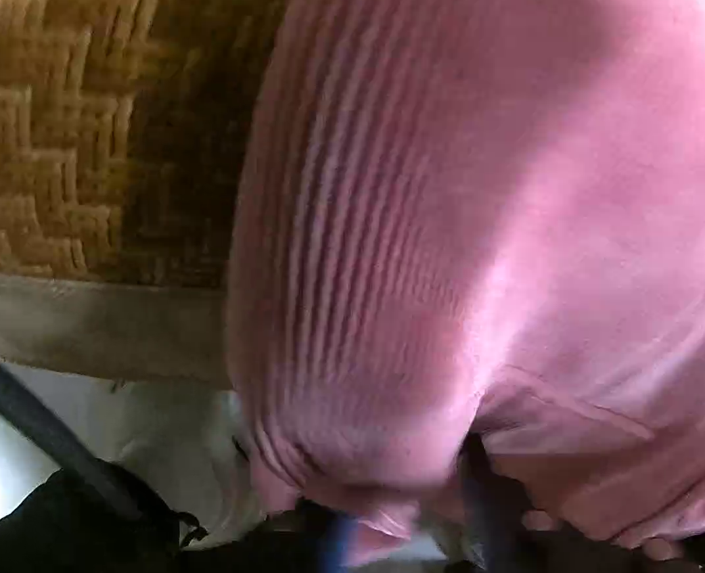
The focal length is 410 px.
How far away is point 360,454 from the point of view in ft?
0.274

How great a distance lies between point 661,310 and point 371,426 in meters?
0.086

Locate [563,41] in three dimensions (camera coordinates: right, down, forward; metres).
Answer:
(0.030, -0.040, 0.048)

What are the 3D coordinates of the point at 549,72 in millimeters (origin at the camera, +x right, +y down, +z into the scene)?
(29, -34, 51)

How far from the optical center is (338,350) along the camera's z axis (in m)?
0.072

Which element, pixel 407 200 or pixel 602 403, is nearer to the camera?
pixel 407 200

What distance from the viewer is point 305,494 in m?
0.088

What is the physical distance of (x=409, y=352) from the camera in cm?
7.2

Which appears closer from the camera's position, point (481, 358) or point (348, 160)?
point (348, 160)

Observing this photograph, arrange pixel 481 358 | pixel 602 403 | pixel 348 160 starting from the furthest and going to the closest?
1. pixel 602 403
2. pixel 481 358
3. pixel 348 160

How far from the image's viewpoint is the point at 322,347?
2.82 inches

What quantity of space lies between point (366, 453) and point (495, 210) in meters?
0.057

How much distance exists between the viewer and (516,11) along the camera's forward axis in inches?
1.84

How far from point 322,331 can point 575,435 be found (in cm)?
9.1

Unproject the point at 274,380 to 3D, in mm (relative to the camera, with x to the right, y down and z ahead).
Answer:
(-15, 18, 75)

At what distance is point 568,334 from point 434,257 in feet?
0.163

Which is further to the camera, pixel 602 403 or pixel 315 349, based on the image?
pixel 602 403

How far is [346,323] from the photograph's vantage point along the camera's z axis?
69 mm

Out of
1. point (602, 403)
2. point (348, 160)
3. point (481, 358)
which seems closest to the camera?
point (348, 160)

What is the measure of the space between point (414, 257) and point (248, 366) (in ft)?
0.124

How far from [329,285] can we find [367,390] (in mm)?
23

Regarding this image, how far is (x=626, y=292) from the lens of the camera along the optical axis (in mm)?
84

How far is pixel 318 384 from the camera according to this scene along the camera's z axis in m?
0.075
